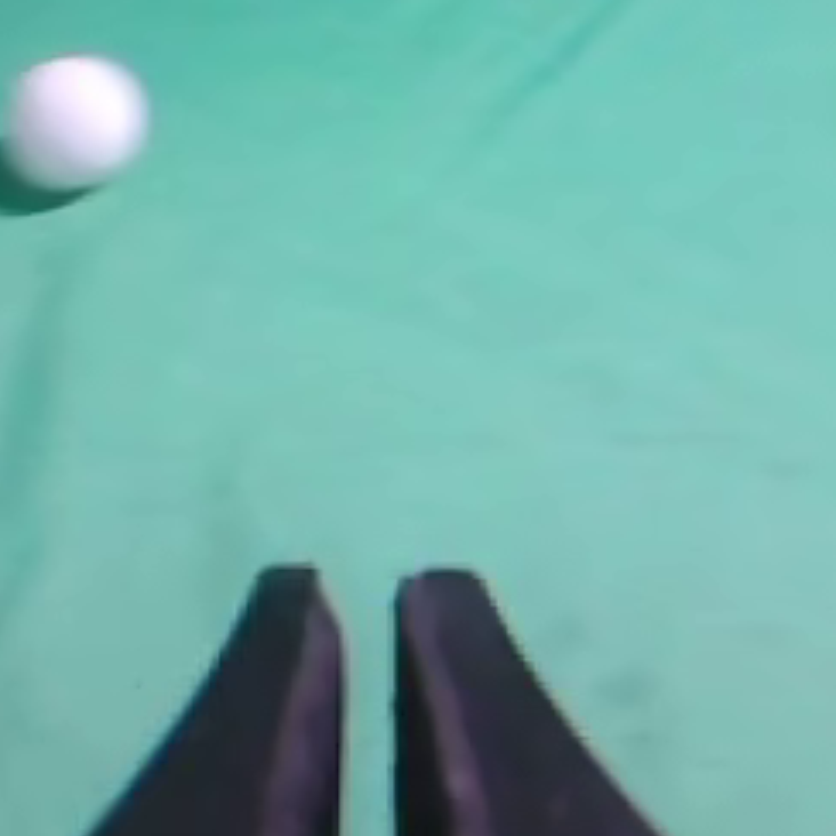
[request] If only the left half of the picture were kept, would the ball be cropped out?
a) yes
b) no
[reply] b) no
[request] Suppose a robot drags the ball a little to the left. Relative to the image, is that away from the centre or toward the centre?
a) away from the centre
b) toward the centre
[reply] a) away from the centre
